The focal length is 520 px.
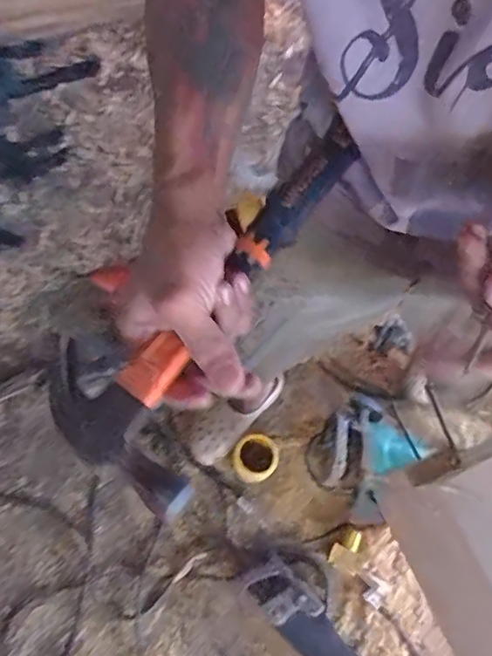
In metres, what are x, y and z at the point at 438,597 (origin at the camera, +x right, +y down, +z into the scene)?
(0.162, 0.227, 0.437)

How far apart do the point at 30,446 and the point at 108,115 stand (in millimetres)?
1034

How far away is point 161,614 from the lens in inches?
44.64

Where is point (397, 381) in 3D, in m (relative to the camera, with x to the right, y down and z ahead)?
(0.384, 0.136, 1.317)

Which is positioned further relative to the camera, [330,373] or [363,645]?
[330,373]

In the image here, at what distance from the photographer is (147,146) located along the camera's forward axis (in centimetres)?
161.4

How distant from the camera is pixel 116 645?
43.88 inches

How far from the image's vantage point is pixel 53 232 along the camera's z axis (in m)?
1.49

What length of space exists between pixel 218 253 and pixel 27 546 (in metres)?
1.12

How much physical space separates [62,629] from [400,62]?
125.5 cm

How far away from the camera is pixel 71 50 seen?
1827 mm

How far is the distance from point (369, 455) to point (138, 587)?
597mm

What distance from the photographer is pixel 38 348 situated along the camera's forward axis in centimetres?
138.2

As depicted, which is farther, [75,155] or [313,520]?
[75,155]

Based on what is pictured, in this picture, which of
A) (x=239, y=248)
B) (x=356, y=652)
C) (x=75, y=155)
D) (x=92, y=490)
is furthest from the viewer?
(x=75, y=155)

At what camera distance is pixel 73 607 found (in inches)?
45.21

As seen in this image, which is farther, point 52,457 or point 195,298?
point 52,457

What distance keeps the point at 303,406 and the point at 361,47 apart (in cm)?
104.8

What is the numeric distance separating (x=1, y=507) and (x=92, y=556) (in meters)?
0.25

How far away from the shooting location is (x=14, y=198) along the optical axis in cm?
154.3

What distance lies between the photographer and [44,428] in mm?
1283

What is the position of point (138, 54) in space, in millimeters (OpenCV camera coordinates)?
(-356, -904, 1718)

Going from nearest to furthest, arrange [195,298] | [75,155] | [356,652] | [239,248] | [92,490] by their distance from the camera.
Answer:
[195,298] → [239,248] → [356,652] → [92,490] → [75,155]
